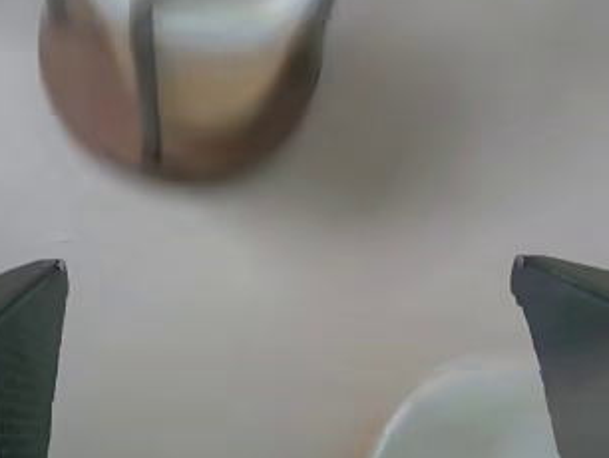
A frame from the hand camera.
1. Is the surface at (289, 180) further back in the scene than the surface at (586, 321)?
Yes
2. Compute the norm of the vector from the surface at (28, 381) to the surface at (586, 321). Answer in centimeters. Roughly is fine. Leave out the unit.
6
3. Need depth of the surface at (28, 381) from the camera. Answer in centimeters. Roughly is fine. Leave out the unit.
8
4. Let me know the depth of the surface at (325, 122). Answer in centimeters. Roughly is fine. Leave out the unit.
30
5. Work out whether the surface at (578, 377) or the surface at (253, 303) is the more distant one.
surface at (253, 303)
